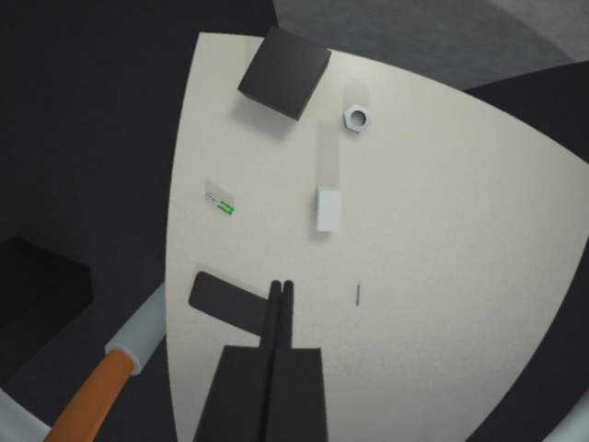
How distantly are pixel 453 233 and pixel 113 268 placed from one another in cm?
176.1

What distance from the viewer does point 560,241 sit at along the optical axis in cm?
37.5

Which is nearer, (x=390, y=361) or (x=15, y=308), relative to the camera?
(x=390, y=361)

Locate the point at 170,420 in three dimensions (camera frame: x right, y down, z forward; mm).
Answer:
(-1082, 1741, 1865)

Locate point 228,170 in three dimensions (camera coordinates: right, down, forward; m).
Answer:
(-0.088, -0.067, 0.367)

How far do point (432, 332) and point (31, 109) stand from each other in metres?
2.38

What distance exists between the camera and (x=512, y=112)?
1.15 metres

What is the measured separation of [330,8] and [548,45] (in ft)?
2.05

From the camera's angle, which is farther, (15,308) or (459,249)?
(15,308)

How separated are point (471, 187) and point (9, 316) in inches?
71.03

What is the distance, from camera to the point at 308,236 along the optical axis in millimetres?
387

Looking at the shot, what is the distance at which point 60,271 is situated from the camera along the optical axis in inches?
51.96

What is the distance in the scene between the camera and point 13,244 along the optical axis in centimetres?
134.3

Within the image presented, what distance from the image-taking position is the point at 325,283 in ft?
1.33

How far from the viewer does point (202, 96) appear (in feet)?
1.12

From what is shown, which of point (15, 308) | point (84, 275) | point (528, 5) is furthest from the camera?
point (84, 275)

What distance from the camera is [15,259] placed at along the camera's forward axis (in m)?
1.22

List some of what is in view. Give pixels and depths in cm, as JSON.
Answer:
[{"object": "nut", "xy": [363, 114], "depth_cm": 33.0}, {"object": "box", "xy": [284, 73], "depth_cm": 27.5}, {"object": "battery", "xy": [219, 203], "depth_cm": 36.9}, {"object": "phone", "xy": [227, 303], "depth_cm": 41.1}]
